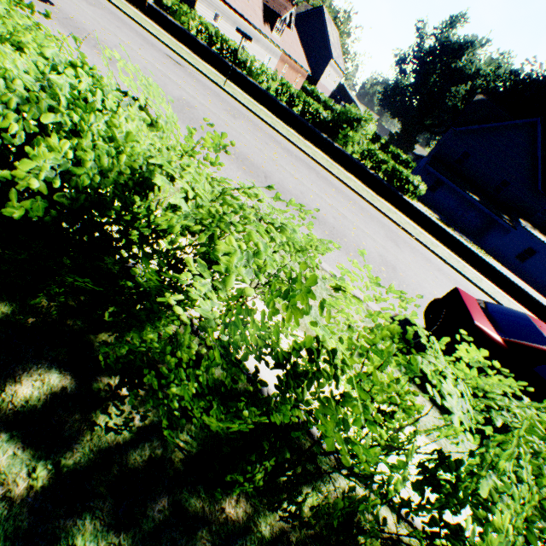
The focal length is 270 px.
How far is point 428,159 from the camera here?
1185 inches

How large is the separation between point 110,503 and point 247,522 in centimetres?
97

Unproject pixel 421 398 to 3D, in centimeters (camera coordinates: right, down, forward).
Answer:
(219, 186, 403)

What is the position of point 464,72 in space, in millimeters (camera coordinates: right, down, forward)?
(38959, -40694, 55531)

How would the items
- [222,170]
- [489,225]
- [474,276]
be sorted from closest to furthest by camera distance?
[222,170]
[474,276]
[489,225]

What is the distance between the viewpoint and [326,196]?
9.70m

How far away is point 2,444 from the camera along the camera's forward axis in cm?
166

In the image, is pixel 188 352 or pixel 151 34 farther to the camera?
pixel 151 34

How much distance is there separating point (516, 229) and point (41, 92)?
1354 inches

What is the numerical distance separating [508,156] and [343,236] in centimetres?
3185

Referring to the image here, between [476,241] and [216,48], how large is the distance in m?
30.5

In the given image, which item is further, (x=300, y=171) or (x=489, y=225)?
(x=489, y=225)

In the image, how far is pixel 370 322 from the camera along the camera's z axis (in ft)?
15.9

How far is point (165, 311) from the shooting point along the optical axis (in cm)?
231

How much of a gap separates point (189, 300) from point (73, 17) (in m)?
12.1

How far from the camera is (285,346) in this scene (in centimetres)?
334

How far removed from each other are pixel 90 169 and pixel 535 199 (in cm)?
3948

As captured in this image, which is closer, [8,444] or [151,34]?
[8,444]

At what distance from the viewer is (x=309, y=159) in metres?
13.0

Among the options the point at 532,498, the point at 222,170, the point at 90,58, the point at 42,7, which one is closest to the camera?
the point at 532,498

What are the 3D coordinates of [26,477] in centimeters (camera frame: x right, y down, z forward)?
(-146, 121, 162)

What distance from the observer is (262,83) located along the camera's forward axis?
16734 mm

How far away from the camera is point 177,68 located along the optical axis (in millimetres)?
11719
